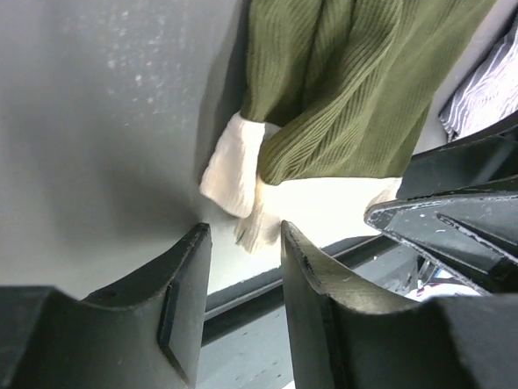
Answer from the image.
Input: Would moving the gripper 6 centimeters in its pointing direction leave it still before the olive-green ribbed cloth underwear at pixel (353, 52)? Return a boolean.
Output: false
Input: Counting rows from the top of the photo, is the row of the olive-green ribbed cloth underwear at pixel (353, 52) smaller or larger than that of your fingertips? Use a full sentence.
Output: The row number is smaller for the olive-green ribbed cloth underwear at pixel (353, 52).
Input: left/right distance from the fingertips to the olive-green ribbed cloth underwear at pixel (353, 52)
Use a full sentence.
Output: With respect to the gripper tips, the lateral displacement of the olive-green ribbed cloth underwear at pixel (353, 52) is 4 centimeters to the right.
